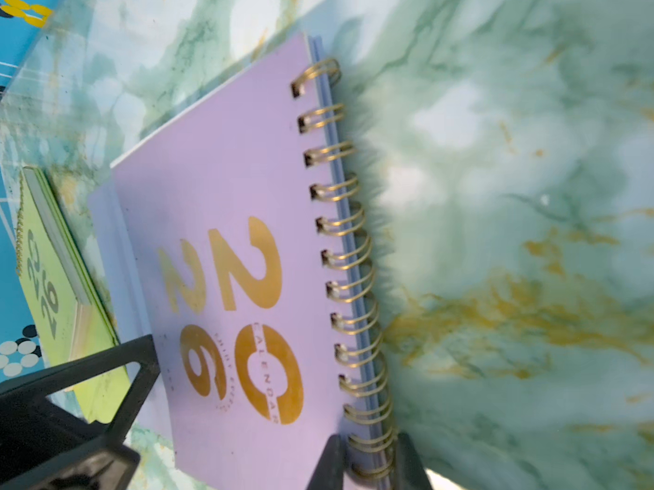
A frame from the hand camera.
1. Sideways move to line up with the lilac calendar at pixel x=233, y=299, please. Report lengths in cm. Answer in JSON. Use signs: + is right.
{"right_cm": -4.9}
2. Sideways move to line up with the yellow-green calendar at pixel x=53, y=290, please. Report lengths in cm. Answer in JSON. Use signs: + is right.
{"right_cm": -27.0}
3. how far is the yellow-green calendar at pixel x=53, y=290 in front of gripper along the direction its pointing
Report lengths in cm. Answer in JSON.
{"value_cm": 17.4}
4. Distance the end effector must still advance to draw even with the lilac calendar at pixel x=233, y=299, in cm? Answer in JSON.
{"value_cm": 4.0}
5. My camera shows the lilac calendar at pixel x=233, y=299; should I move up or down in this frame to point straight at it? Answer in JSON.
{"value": "up"}
